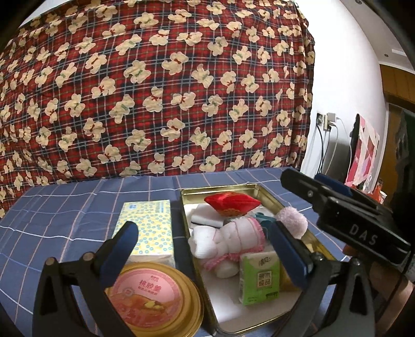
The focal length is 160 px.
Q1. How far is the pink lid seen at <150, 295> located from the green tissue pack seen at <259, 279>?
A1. distance from the pink lid seen at <150, 295> to the green tissue pack seen at <259, 279> is roughly 12.4 centimetres

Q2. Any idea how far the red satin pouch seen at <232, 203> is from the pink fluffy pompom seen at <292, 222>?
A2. Taking depth into account, the red satin pouch seen at <232, 203> and the pink fluffy pompom seen at <292, 222> are 10.9 centimetres apart.

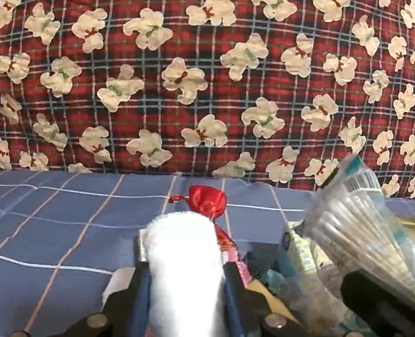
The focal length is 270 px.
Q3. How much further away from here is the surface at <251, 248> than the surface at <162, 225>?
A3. The additional distance from the camera to the surface at <251, 248>, beyond the surface at <162, 225>, is 18.2 centimetres.

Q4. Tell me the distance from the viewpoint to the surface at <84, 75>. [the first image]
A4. The distance from the camera to the surface at <84, 75> is 28.6 centimetres.

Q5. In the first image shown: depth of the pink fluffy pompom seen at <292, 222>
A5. The distance between the lens and the pink fluffy pompom seen at <292, 222> is 22.6 centimetres.

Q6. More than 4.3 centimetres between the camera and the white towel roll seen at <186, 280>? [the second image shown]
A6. yes

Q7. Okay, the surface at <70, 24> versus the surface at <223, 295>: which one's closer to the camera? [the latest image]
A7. Measured from the camera, the closer of the surface at <70, 24> and the surface at <223, 295> is the surface at <223, 295>.

